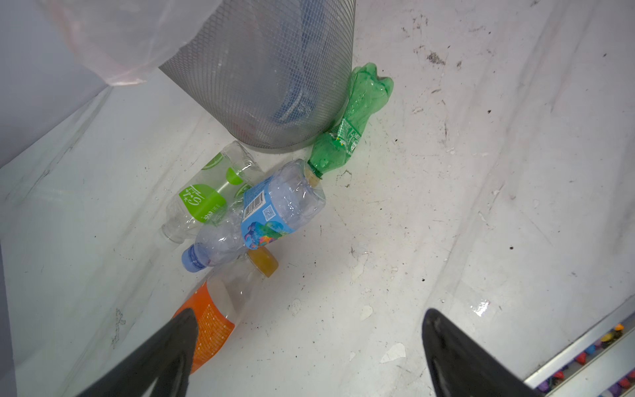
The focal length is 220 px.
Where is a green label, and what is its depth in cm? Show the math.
Position in the image: (203, 201)
Edge pixels: (190, 185), (213, 213)
Size in pixels = √((213 − 190)² + (213 − 185)²) = 36 px
True size ≈ 4.4 cm
Distance from the camera = focal length × true size ÷ size in pixels = 220 × 4.4 ÷ 36 = 26.9 cm
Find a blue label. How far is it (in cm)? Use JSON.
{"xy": [263, 226], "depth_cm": 22.6}
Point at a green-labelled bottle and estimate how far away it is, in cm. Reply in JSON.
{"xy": [369, 88], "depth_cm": 25.9}
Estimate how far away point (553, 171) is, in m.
0.26
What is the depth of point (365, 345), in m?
0.25
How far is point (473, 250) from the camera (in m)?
0.25
